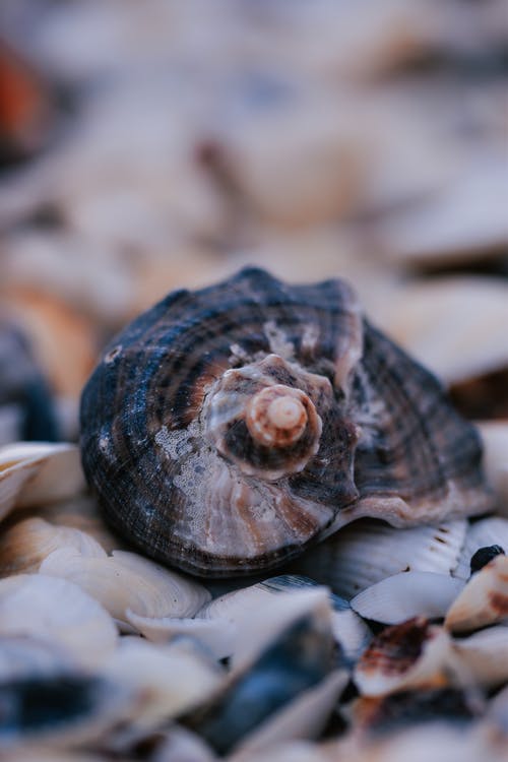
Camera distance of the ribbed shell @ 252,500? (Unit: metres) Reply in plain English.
The distance between the lens and the ribbed shell @ 252,500 is 0.141 metres.

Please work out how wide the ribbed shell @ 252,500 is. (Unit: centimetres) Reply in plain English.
Measured across, the ribbed shell @ 252,500 comes to 5.1 centimetres.

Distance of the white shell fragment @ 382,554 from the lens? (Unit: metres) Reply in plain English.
The camera is separated from the white shell fragment @ 382,554 by 0.147 metres.

